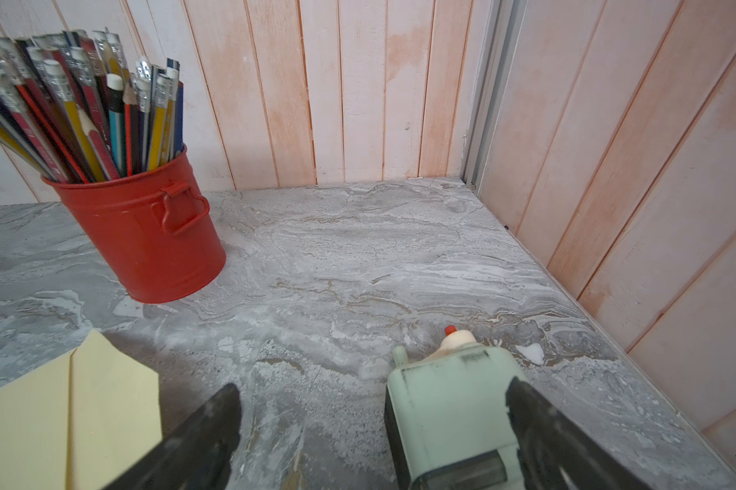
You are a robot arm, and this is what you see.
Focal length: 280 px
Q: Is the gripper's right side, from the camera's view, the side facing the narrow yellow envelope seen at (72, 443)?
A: no
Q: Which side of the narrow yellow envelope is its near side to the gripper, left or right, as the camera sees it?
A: right
